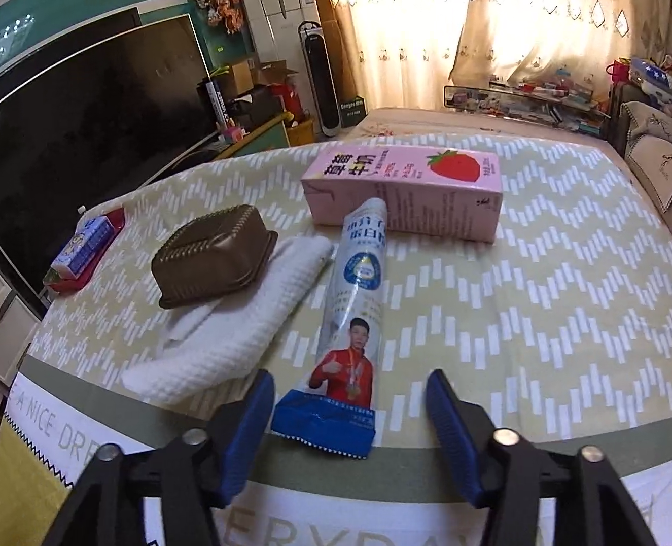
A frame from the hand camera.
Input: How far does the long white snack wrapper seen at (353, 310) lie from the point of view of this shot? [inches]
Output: 4.9 in.
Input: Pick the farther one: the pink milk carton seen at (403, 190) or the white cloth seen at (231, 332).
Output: I think the pink milk carton.
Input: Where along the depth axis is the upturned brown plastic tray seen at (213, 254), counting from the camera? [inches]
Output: The camera is 5.5 in from the upturned brown plastic tray seen at (213, 254).
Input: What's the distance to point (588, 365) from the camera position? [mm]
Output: Looks like 104 mm.
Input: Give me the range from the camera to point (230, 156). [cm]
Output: Around 151.4 cm.
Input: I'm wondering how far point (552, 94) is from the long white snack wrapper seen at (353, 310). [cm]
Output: That's roughly 246.0 cm.
